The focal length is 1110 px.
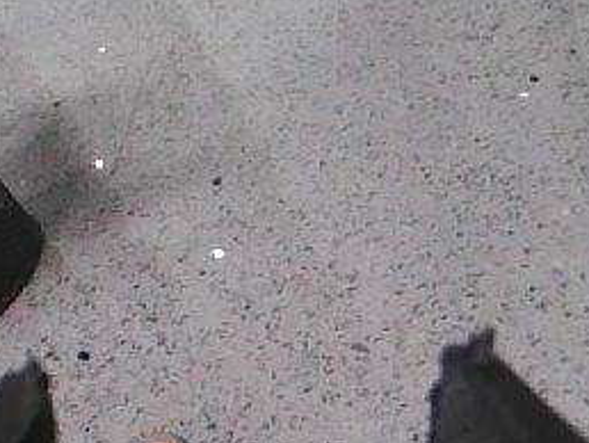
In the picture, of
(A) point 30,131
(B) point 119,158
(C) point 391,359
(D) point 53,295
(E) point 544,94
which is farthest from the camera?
(A) point 30,131

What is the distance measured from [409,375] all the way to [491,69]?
134 millimetres

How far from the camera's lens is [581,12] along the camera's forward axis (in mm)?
406

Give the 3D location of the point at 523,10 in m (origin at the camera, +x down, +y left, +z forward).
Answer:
(-0.080, -0.086, 0.421)

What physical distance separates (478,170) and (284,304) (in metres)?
0.077

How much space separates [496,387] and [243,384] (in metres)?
0.247

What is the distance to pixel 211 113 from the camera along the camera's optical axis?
1.534ft

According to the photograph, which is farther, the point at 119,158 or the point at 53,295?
the point at 119,158

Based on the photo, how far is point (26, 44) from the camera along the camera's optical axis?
597 millimetres

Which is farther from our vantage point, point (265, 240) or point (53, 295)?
point (53, 295)

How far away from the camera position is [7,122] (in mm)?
544

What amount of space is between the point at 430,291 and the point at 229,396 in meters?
0.069

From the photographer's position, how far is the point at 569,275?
321mm

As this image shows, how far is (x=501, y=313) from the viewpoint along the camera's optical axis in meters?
0.322

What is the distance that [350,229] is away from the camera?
0.376 m

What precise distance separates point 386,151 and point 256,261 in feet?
0.200

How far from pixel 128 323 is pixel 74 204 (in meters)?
0.089

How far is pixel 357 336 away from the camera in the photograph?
1.117 feet

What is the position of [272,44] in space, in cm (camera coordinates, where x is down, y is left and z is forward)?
(-7.8, 0.9, 48.7)

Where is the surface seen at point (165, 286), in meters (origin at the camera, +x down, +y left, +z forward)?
(0.023, 0.046, 0.397)

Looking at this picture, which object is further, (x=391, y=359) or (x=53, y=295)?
(x=53, y=295)

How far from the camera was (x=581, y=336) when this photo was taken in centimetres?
30.5

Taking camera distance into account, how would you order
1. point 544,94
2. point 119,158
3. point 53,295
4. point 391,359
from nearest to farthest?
point 391,359
point 544,94
point 53,295
point 119,158
